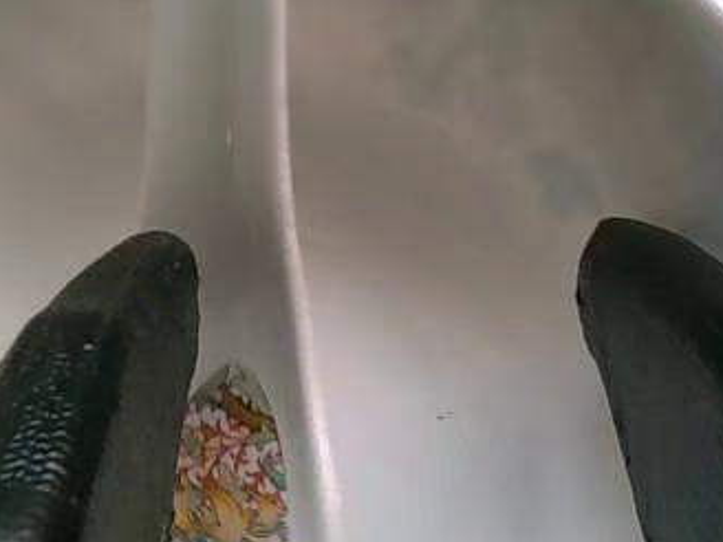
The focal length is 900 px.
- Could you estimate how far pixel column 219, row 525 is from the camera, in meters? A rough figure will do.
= 0.11
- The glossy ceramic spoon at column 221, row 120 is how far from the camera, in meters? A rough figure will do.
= 0.11
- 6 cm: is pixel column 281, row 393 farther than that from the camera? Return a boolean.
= True
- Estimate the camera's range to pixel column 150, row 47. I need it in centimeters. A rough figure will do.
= 11
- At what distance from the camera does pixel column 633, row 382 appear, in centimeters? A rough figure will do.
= 9
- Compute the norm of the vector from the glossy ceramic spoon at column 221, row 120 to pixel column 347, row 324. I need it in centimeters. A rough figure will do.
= 3
